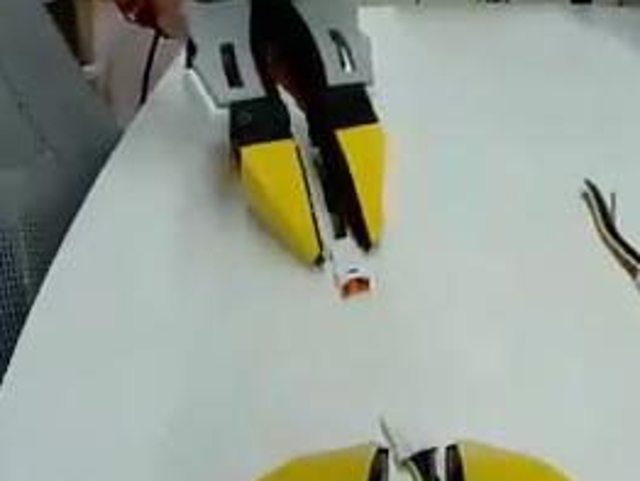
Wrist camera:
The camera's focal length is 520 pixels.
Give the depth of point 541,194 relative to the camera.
Approximately 21.8 centimeters
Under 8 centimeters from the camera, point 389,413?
No
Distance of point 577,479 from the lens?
Approximately 11.2 centimeters
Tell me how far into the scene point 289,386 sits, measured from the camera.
Approximately 15.3 centimeters
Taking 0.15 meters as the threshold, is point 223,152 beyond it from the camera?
Yes
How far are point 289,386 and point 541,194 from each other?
Approximately 14.3 centimeters
